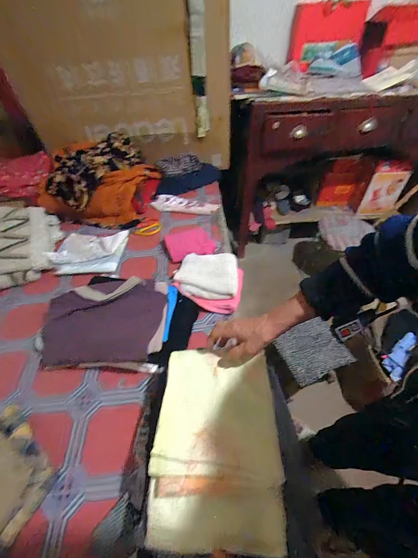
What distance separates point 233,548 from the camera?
0.320 metres

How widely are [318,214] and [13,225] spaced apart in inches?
65.78

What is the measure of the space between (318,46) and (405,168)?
0.875 meters

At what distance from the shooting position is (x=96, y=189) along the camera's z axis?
105.9 cm

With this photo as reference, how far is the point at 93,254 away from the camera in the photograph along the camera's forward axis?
2.907 ft

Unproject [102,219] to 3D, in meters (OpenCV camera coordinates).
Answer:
(-0.467, -0.260, 1.061)

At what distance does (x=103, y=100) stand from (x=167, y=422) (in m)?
1.279

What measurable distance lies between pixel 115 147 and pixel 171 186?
1.036 ft

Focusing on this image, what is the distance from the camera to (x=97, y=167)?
3.449 ft

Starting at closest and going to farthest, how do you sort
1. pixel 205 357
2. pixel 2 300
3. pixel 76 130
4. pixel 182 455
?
pixel 182 455 < pixel 205 357 < pixel 2 300 < pixel 76 130

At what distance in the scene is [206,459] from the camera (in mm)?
368

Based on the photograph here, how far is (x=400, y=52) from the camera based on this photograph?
1.296 metres

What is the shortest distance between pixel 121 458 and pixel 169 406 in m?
0.197

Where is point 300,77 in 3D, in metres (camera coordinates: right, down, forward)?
(0.520, -1.142, 1.363)

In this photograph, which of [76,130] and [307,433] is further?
[76,130]

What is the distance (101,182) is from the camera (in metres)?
1.065

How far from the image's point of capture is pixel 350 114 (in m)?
1.146

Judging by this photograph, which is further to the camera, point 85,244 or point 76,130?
point 76,130

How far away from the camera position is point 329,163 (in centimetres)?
144.4

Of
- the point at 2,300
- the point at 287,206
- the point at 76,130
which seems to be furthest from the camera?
the point at 287,206

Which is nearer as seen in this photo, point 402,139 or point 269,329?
point 269,329

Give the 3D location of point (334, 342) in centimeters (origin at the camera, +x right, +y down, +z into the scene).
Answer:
(51.1, 25.7, 97.8)

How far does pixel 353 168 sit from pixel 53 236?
65.30 inches
